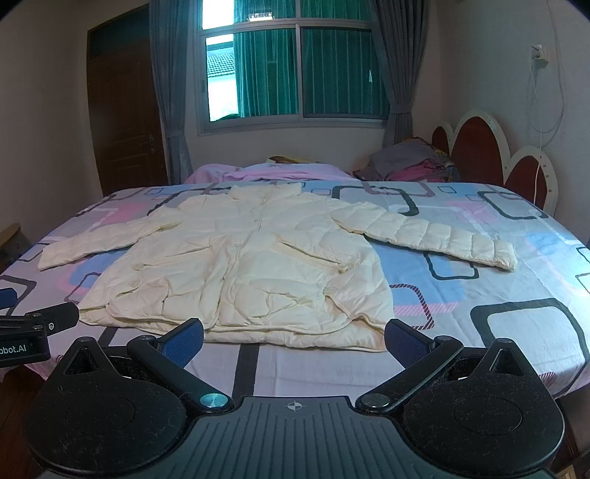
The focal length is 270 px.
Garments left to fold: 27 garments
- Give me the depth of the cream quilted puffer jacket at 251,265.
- I'd say 42 cm.
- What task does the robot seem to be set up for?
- It seems to be about to fold the jacket laid out on the bed.
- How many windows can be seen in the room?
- One window
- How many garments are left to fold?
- 27 garments
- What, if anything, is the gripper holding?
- The gripper isn't holding anything.
